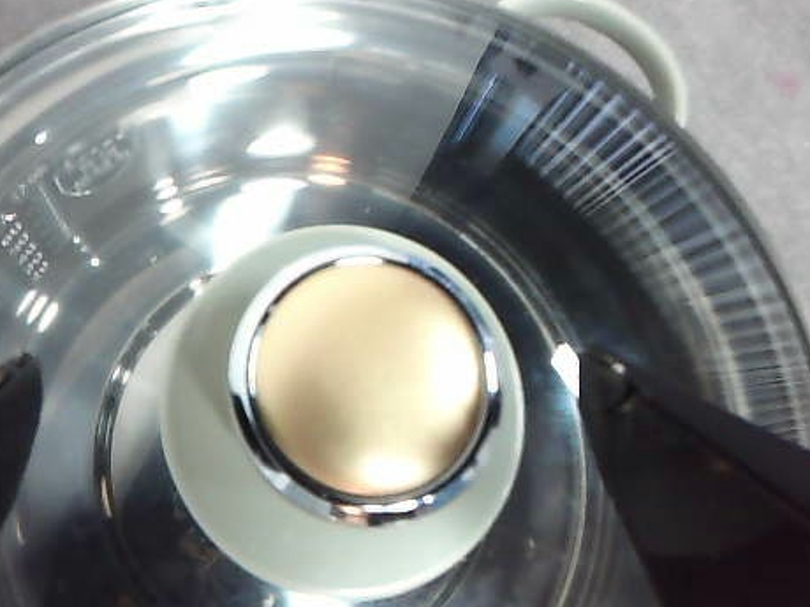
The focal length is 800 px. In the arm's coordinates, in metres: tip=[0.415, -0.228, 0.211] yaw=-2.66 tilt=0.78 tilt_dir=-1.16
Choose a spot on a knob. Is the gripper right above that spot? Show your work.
Knob: pixel (363, 405)
Going straight down, the gripper lands at: (310, 375)
Offset right in the image ≈ 0.009 m
Offset up in the image ≈ -0.005 m
Image right, in the arm's axes = (cos(yaw), sin(yaw)) = (cos(-2.66), sin(-2.66)) = (-0.886, -0.463)
Image up, in the arm's axes = (-sin(yaw), cos(yaw)) = (0.463, -0.886)
Move = offset right * image right + offset up * image up = 0.009 * (-0.886, -0.463) + (-0.005) * (0.463, -0.886) = (-0.010, 0.000) m
New position = tip + move = (0.415, -0.228) + (-0.010, 0.000) = (0.405, -0.228) m
Distance to move = sqrt((-0.010)^2 + 0.000^2) = 0.010 m
Lined up (within 0.02 m)? 0.010 < 0.02, so yes
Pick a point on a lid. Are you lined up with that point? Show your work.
Lid: pixel (122, 178)
Going straight down, the gripper lands at: (310, 375)
Offset right in the image ≈ -0.048 m
Offset up in the image ≈ 0.074 m
Image right, in the arm's axes = (cos(yaw), sin(yaw)) = (cos(-2.66), sin(-2.66)) = (-0.886, -0.463)
Image up, in the arm's axes = (-sin(yaw), cos(yaw)) = (0.463, -0.886)
Move = offset right * image right + offset up * image up = -0.048 * (-0.886, -0.463) + 0.074 * (0.463, -0.886) = (0.077, -0.043) m
New position = tip + move = (0.415, -0.228) + (0.077, -0.043) = (0.492, -0.271) m
Distance to move = sqrt(0.077^2 + (-0.043)^2) = 0.088 m
Lined up (within 0.02 m)? 0.088 >= 0.02, so no
